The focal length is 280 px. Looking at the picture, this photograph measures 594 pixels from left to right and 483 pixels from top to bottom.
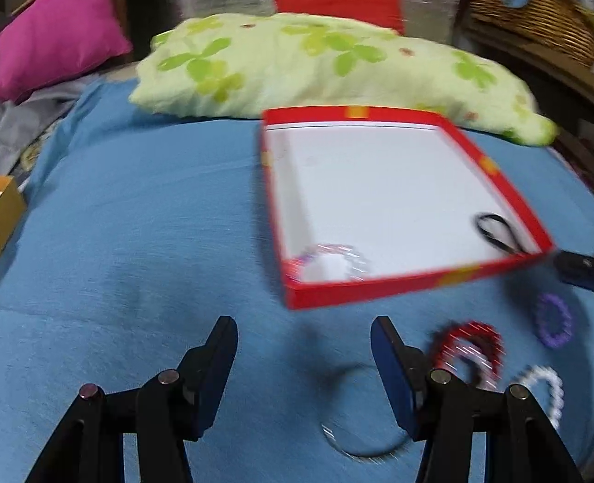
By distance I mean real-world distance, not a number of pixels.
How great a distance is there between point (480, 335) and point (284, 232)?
0.17 metres

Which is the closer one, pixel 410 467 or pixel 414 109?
pixel 410 467

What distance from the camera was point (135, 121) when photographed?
1.266 feet

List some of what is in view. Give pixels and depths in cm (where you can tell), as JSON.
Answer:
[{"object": "metal ring", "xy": [362, 443]}, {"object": "red bracelet", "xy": [474, 329]}, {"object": "white bracelet", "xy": [542, 388]}, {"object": "pale bead bracelet", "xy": [332, 260]}, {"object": "blue cloth", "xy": [127, 228], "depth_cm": 23.5}]

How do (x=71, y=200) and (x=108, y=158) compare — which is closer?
(x=71, y=200)

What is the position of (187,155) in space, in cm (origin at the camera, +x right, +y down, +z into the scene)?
(-13.3, -10.4, 31.6)

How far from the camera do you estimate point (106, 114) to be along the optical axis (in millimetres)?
380

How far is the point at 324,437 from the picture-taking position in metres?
0.13

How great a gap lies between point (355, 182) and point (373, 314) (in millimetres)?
139

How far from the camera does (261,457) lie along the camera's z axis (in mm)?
126

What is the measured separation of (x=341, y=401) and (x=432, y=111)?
0.41 m

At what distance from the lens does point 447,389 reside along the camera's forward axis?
0.215 ft

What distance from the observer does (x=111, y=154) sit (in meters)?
0.33

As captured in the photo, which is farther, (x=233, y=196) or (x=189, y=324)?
(x=233, y=196)

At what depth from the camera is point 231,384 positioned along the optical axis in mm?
153

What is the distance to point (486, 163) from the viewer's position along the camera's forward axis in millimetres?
287

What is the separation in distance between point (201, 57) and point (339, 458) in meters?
0.46

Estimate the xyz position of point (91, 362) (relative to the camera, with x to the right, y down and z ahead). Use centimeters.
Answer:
(-15.0, 8.6, 15.2)
